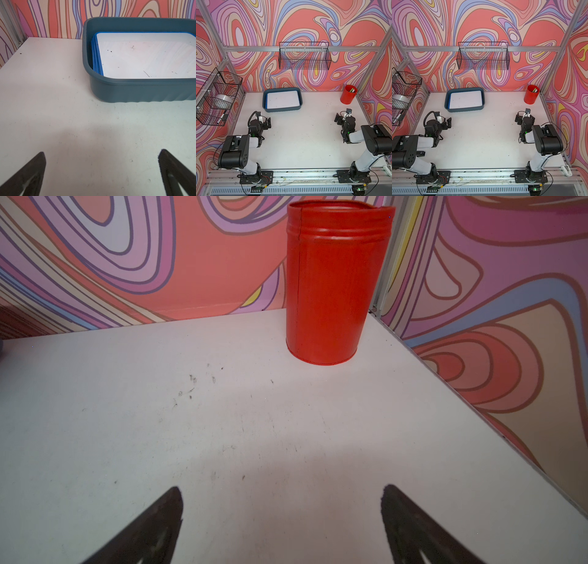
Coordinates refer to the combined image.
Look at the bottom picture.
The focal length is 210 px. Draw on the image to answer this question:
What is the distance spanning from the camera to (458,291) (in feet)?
0.92

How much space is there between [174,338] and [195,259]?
0.14 metres

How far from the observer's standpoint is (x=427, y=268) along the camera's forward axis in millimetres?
326

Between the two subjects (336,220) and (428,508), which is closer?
(428,508)

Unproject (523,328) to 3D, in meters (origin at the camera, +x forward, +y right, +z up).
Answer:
(0.214, 0.249, 0.050)

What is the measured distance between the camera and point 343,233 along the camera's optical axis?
7.76 inches

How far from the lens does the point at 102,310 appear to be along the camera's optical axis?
0.37 meters

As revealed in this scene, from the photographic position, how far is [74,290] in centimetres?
34.5

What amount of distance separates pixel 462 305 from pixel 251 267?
1.106ft

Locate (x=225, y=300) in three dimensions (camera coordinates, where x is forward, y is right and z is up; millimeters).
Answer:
(406, -116, 147)

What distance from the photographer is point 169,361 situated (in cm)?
29.1

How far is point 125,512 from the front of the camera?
0.16 meters

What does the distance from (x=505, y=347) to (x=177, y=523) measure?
1.114 ft

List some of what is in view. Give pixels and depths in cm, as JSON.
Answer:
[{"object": "red cup", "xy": [331, 286], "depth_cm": 22.7}]

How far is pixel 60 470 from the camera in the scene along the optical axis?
0.597ft

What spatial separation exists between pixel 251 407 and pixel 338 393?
105mm

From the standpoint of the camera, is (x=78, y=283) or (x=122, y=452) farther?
(x=78, y=283)

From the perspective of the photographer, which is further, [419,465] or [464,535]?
[419,465]
